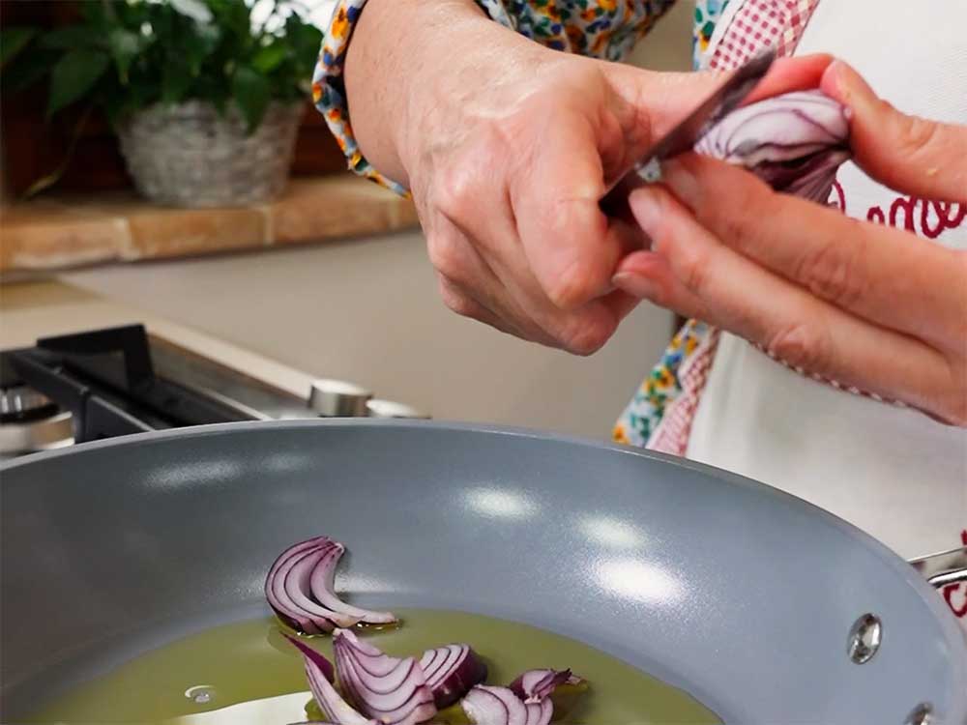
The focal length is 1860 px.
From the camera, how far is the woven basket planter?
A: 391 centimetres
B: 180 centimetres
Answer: B
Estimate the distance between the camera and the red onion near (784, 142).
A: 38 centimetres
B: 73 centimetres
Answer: B
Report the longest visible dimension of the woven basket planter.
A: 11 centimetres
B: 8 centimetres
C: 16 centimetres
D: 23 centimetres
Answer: C
